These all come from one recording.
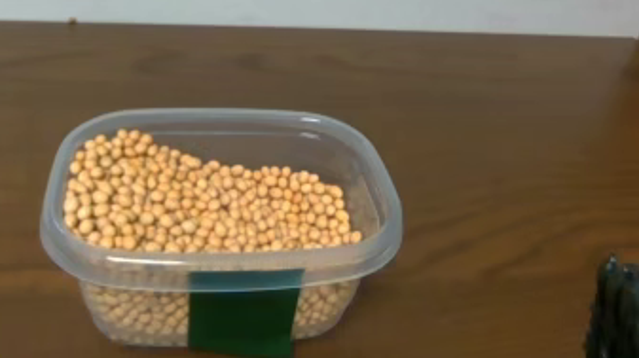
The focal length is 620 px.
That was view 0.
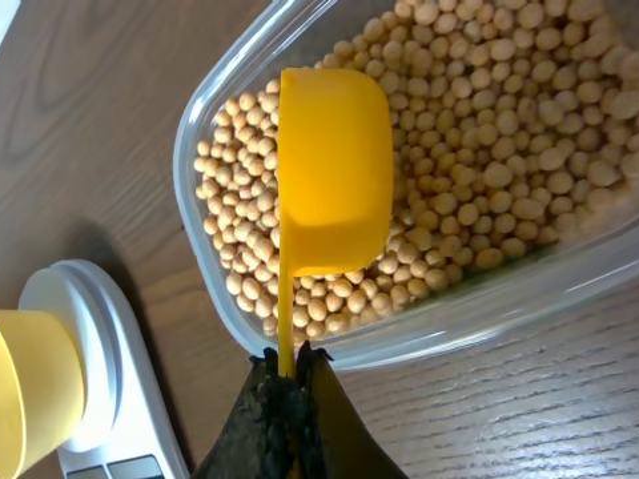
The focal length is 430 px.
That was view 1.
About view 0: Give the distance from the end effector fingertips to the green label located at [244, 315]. The Euclidean distance from the gripper fingertips to the green label located at [244, 315] is 17.7 centimeters.
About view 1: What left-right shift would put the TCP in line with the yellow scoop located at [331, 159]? Relative to the jaws, the side-to-side position of the yellow scoop located at [331, 159] is 1.3 centimeters right.
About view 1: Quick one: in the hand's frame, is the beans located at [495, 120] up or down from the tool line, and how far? In the wrist camera image, the vertical offset of the beans located at [495, 120] from the gripper's pointing line is 4.9 centimeters up.
